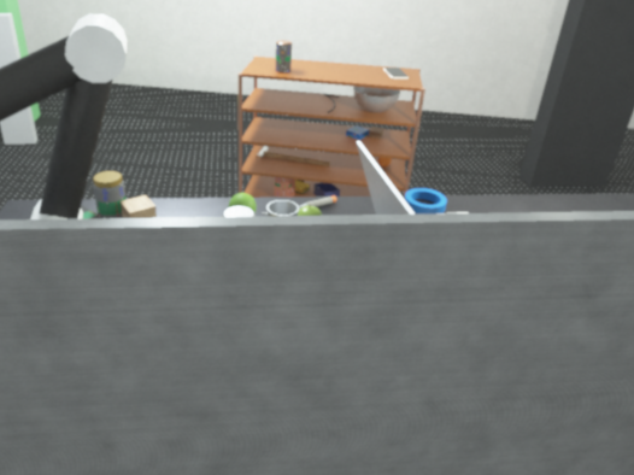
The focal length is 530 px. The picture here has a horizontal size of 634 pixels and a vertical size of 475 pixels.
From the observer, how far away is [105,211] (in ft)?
3.906

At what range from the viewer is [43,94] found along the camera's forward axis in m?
0.765

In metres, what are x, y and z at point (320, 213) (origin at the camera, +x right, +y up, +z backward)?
(0.007, 0.057, -1.229)

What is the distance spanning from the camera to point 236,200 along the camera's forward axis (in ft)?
4.047

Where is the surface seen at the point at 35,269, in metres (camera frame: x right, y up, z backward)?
(-0.318, -0.036, -0.584)

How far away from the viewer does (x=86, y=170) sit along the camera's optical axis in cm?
88.4

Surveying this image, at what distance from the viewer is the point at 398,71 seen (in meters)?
2.207

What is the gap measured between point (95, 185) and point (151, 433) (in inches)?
24.69

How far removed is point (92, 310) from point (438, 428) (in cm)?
53.7

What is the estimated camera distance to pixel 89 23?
29.65 inches

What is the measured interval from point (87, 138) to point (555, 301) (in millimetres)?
746

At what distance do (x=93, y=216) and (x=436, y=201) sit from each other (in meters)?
0.857

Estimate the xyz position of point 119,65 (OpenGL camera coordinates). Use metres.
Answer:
(-0.303, 0.265, -0.783)

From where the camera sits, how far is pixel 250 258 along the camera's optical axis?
61.8 cm

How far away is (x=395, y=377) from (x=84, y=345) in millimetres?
418

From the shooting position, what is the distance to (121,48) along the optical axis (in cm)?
77.1

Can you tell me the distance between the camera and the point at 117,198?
1.185 metres
